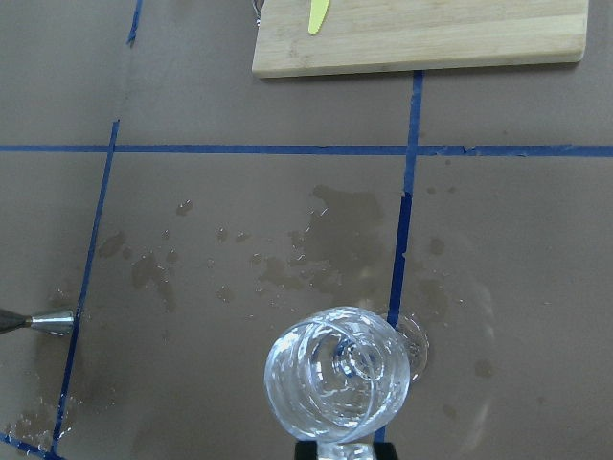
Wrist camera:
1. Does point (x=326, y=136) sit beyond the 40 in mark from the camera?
no
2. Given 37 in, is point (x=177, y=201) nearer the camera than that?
yes
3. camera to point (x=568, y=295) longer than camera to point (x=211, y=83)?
no
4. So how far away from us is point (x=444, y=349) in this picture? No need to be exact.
16 in
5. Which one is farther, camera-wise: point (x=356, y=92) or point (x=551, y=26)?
point (x=356, y=92)
